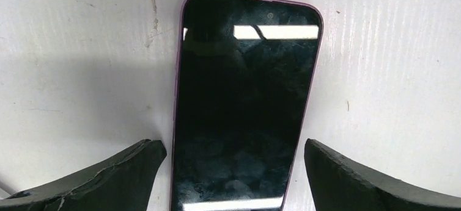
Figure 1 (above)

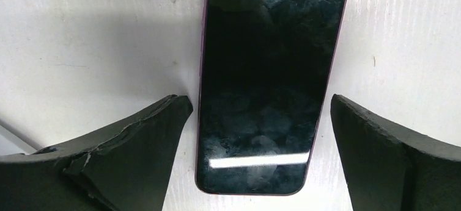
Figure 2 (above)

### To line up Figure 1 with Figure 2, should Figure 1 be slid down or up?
up

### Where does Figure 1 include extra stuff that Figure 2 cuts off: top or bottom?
top

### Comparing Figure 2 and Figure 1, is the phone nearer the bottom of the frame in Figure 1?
yes

